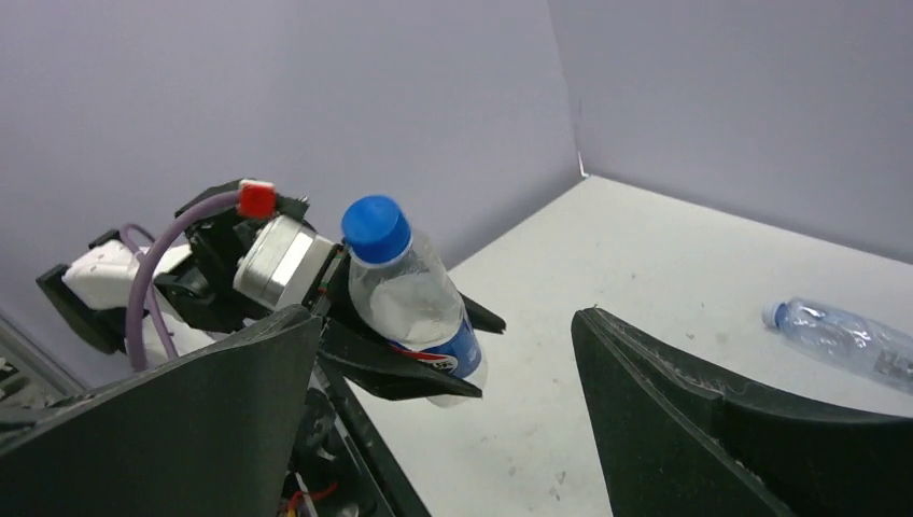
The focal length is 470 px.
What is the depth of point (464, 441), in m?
0.63
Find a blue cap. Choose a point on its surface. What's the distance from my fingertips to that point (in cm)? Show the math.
Where the fingertips would meet: pixel (443, 315), depth ≈ 14.9 cm
Blue cap: pixel (375, 225), depth ≈ 21.1 cm
Ahead = object depth - fingertip depth = 21.1 - 14.9 = 6.2 cm
Right of the fingertips ≈ -3.2 cm
Down from the fingertips ≈ -3.3 cm
Total distance = √(ahead² + right² + down²) = √(6.2² + (-3.2)² + (-3.3)²) = 7.7 cm
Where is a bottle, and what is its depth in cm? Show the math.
Position in the image: (407, 301)
Opposite edges: (368, 323), (448, 278)
Apparent size = √((448 - 368)² + (323 - 278)²) = 92 px
Actual size ≈ 5.3 cm
Depth = focal length × actual size / apparent size = 470 × 5.3 / 92 = 27.1 cm
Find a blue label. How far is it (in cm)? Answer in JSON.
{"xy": [454, 355], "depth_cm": 30.3}
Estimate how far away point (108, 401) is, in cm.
7.1
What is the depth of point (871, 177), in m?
0.62
